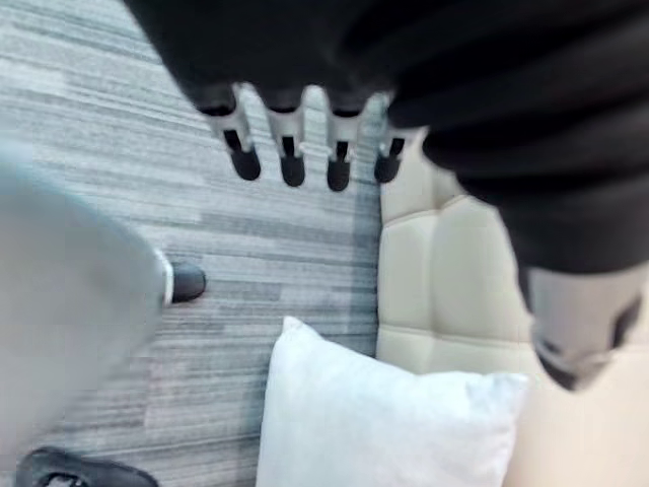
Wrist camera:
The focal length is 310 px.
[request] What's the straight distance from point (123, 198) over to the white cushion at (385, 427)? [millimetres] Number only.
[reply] 475
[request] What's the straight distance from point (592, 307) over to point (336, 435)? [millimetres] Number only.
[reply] 327
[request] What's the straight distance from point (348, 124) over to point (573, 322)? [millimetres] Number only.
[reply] 116
